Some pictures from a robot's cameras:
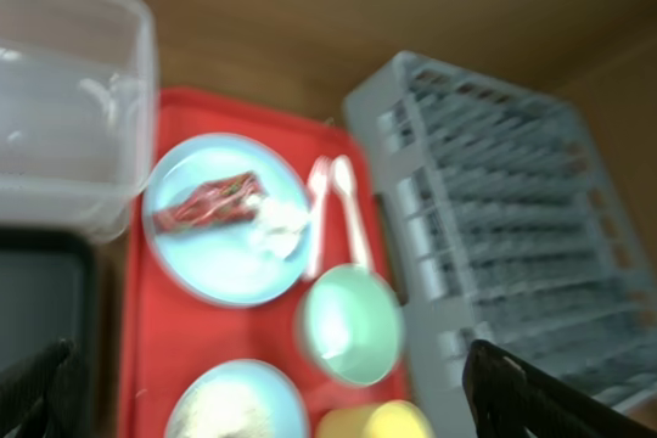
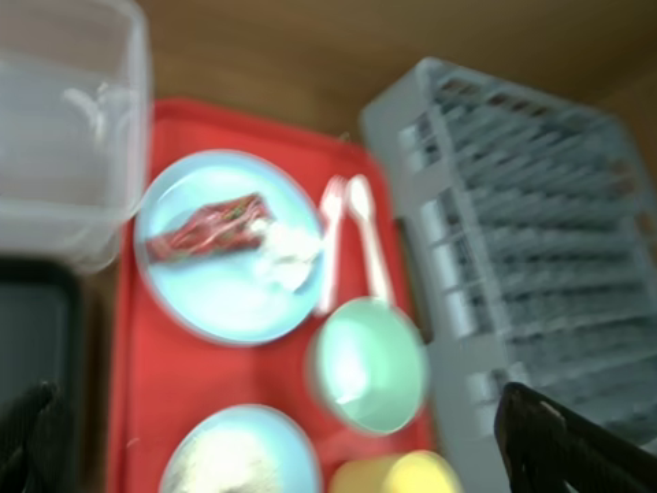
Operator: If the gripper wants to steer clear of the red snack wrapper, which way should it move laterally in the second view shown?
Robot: Right.
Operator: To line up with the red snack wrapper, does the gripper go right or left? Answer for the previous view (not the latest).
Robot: Left.
